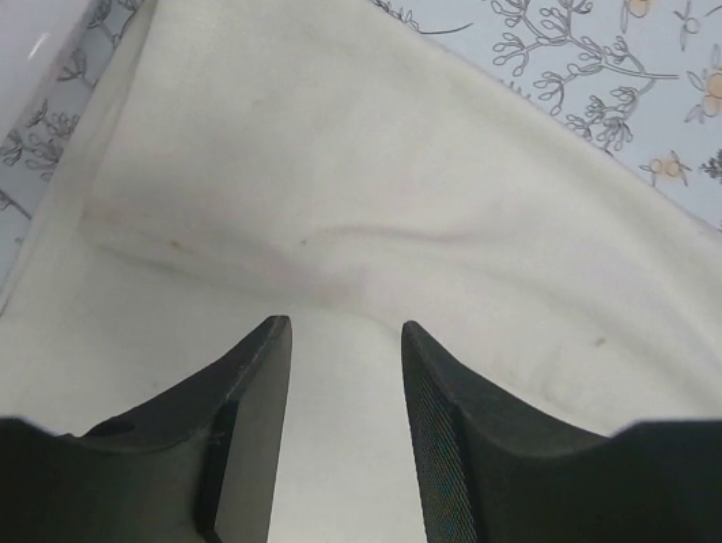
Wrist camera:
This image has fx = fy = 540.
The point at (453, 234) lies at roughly 22.7 centimeters from the camera.
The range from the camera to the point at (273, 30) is 20.5 centimeters.
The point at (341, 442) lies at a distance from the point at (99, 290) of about 11.6 centimeters.
